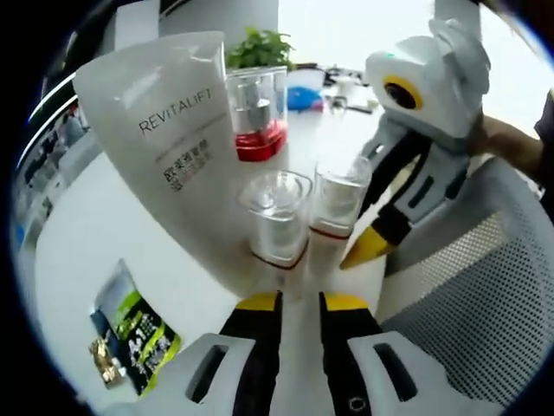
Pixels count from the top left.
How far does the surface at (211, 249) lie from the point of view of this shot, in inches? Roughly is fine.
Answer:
Roughly 3 in from the viewpoint.
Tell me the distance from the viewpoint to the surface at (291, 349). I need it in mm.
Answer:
Looks like 125 mm.
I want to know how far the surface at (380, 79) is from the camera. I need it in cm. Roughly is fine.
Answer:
It's about 8 cm away.
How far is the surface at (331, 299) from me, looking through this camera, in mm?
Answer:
That's 95 mm.
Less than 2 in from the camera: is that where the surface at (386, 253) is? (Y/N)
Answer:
N.
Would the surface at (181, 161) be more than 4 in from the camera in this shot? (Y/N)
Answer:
N.
